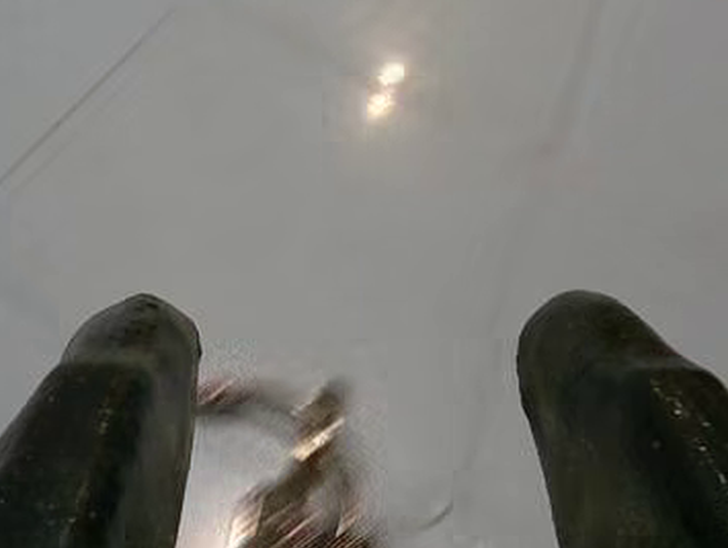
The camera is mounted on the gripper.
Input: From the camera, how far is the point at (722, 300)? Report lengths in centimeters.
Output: 19.3 centimeters.
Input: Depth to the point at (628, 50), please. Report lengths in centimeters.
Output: 25.7 centimeters.
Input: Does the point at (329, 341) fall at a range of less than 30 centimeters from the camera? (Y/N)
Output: Y.
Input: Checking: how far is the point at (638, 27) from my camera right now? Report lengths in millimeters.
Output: 268 millimeters.
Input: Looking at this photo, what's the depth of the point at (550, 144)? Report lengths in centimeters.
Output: 21.8 centimeters.
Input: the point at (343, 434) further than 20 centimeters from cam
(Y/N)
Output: N.
